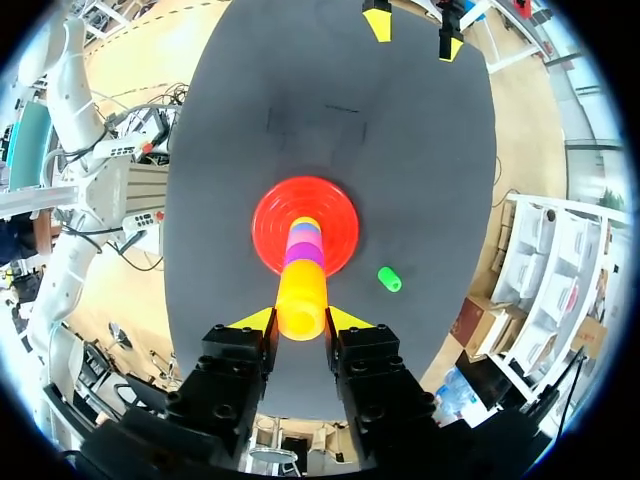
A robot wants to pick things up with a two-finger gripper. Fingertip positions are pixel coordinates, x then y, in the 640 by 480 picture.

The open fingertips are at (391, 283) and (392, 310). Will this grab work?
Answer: No

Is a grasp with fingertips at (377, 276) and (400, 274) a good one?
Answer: Yes

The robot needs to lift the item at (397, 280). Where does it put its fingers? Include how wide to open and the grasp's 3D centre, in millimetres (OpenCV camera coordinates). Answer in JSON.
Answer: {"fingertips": [[378, 286], [398, 268]], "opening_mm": 47, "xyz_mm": [138, 76, 345]}

